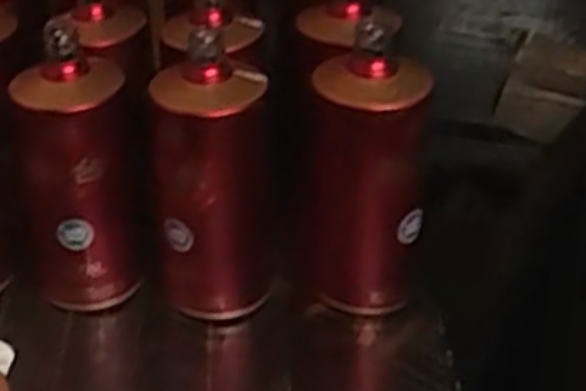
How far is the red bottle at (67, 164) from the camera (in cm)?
67.5
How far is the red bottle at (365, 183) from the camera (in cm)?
64.4
